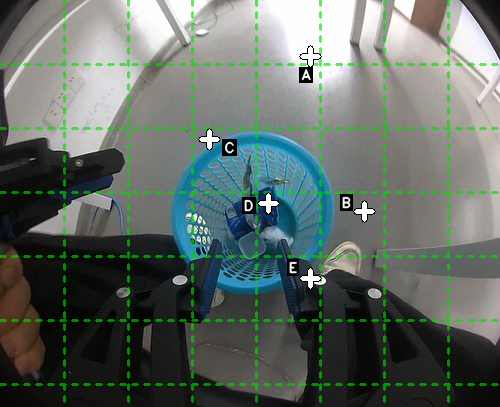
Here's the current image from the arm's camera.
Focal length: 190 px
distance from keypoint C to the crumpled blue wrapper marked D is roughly 12.5 inches
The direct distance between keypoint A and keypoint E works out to 35.2 inches.
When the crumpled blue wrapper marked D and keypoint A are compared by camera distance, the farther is keypoint A.
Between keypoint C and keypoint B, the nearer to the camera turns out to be keypoint B.
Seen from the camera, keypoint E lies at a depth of 3.1 inches.
